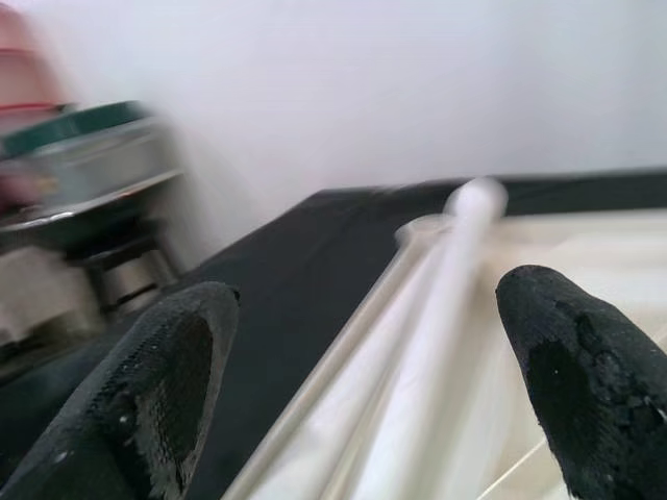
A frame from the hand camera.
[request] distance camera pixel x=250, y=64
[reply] 30.8 inches.
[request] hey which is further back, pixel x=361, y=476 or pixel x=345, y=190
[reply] Pixel x=345, y=190.
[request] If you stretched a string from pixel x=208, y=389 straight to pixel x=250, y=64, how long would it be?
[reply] 31.4 inches.
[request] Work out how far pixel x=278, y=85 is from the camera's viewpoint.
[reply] 30.7 inches.
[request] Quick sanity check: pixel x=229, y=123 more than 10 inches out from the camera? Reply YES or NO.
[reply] YES.
